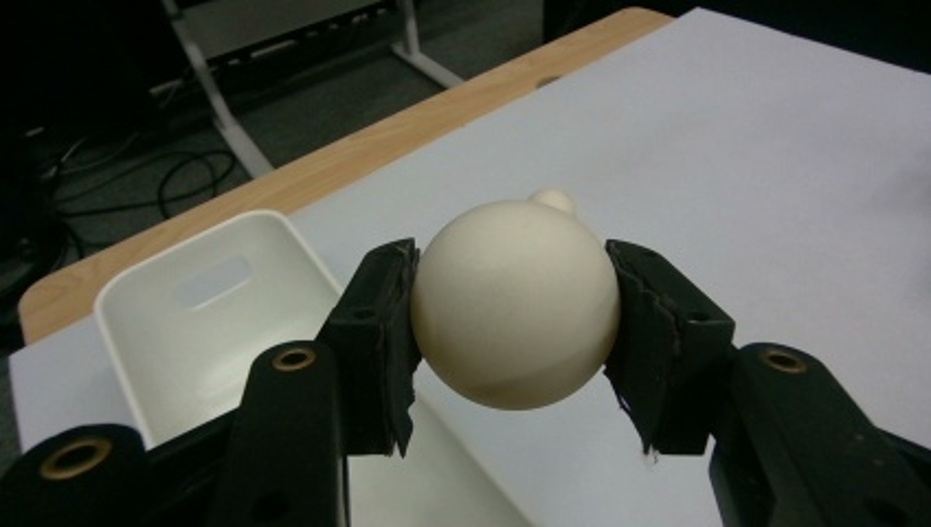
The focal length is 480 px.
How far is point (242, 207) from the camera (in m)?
0.444
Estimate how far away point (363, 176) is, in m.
0.463
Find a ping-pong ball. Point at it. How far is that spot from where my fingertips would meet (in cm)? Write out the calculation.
Where the fingertips would meet: at (509, 291), depth ≈ 11.2 cm
Ping-pong ball: at (514, 299), depth ≈ 8.1 cm
Forward = object depth − fingertip depth = 8.1 − 11.2 = -3.1 cm
Right of the fingertips ≈ -0.2 cm
Down from the fingertips ≈ 0.0 cm
Distance = √(forward² + right² + down²) = √((-3.1)² + (-0.2)² + 0.0²) = 3.1 cm
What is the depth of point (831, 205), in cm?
37.3
